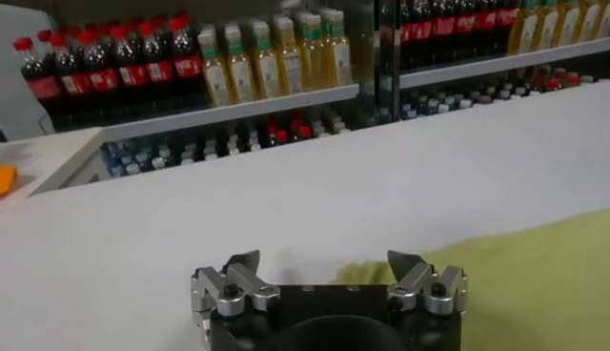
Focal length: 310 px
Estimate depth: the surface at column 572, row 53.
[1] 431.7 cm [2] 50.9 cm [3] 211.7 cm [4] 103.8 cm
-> [4]
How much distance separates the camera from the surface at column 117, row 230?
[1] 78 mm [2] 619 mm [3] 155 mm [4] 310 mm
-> [4]
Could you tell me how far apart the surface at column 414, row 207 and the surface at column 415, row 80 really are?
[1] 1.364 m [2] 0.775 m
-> [2]
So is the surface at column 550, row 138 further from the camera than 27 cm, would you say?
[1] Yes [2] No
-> [1]
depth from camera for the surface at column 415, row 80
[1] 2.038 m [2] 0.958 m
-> [2]
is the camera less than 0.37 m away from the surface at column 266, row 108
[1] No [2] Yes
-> [1]
